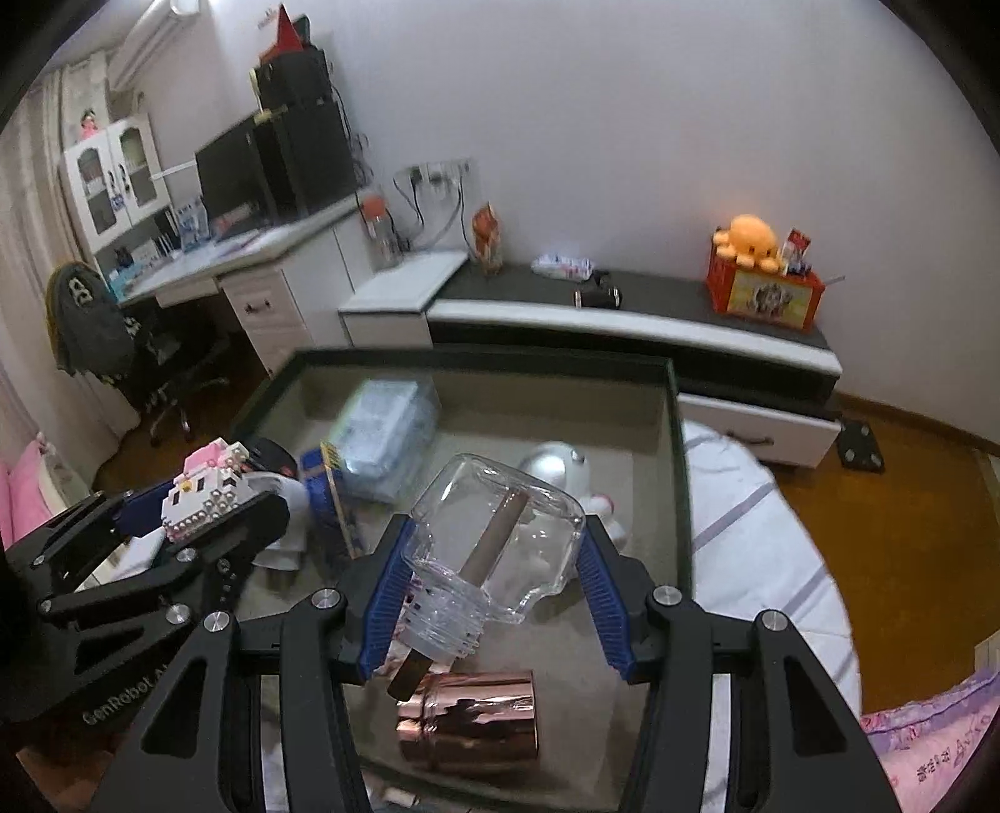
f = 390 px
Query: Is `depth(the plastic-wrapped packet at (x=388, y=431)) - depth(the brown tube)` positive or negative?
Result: Positive
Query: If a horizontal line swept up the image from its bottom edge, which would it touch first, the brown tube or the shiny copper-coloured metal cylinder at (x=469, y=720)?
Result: The shiny copper-coloured metal cylinder
